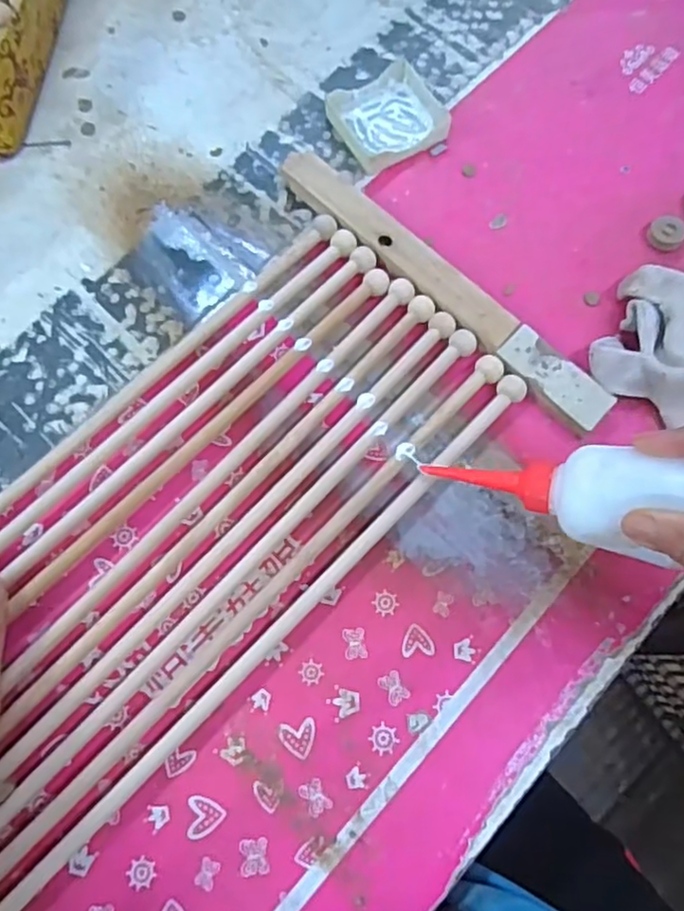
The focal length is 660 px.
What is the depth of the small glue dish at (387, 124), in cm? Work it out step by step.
Edges: (341, 139), (432, 94)
Physical span ≈ 8.0 cm
Span in pixels = sqrt((432 - 341)^2 + (139 - 94)^2) = 102 px
Depth = focal length * physical span / span in pixels = 660 * 8.0 / 102 = 51.8 cm
